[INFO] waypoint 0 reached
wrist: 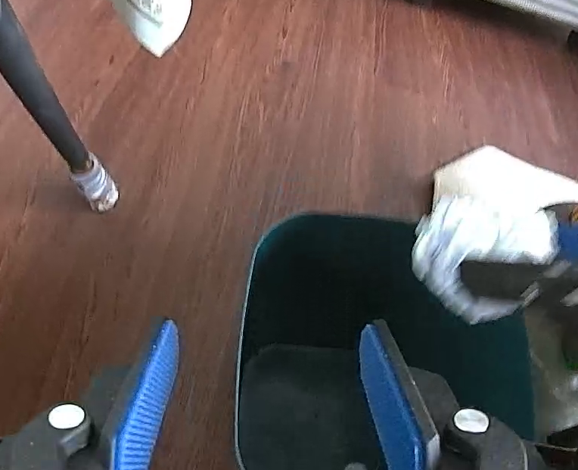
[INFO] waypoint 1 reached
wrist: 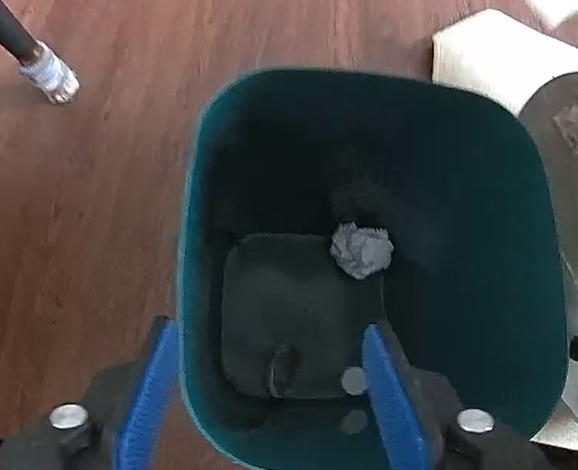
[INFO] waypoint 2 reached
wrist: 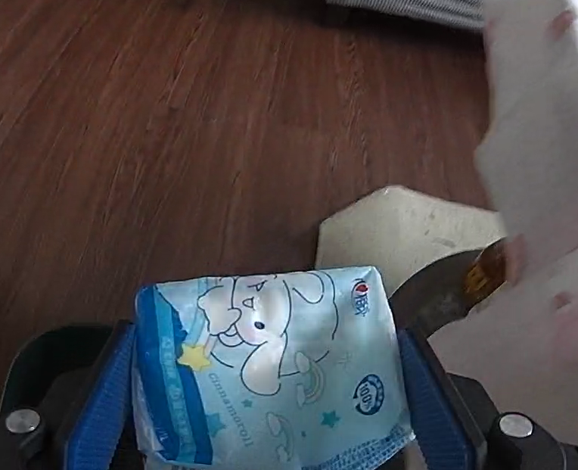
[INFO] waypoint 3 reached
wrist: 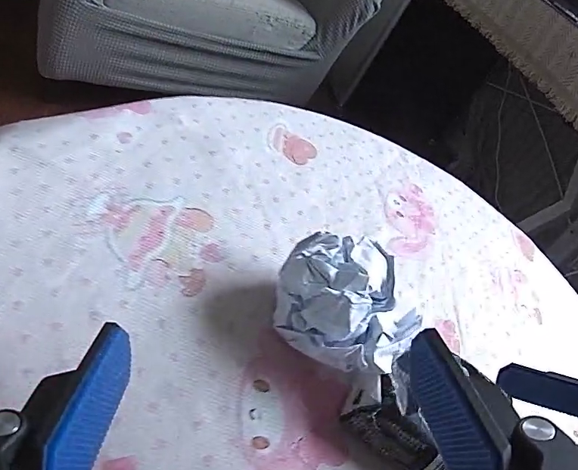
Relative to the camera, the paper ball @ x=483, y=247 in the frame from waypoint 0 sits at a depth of 0.185 m.
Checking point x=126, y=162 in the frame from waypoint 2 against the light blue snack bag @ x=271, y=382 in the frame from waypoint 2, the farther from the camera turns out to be point x=126, y=162 in the frame from waypoint 2.
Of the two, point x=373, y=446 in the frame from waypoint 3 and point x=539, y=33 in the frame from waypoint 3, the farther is point x=539, y=33 in the frame from waypoint 3.
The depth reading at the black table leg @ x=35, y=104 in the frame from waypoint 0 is 0.426 m.
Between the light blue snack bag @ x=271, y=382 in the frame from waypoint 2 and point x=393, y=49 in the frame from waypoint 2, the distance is 1.105 m.
